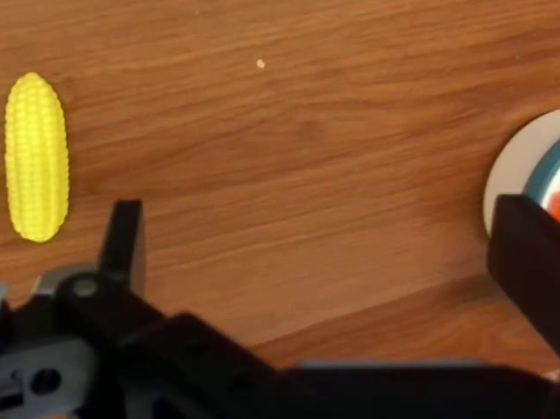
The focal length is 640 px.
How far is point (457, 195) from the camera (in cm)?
42.4
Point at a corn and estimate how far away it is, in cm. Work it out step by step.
Position in the image: (37, 163)
Endpoints: (32, 73), (40, 242)
Apparent span = sqrt((40 - 32)^2 + (242 - 73)^2) = 169 px
Real span: about 9.5 cm
Distance from the camera = focal length * real span / apparent span = 640 * 9.5 / 169 = 36.0 cm
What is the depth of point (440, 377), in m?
0.09
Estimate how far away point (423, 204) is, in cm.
42.2
